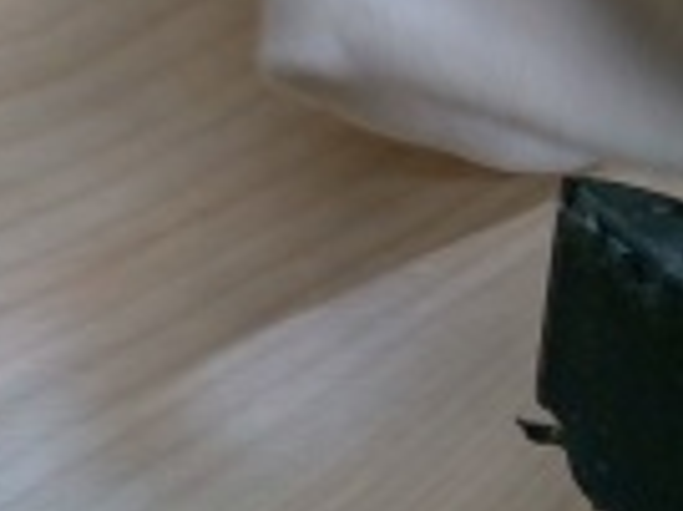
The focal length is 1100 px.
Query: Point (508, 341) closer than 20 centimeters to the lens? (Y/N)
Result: Y.
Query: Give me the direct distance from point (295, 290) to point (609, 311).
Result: 5.8 centimeters.
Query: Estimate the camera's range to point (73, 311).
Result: 13.1 centimeters.
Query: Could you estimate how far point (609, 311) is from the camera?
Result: 9.7 centimeters.
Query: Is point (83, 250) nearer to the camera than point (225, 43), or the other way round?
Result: Point (83, 250).
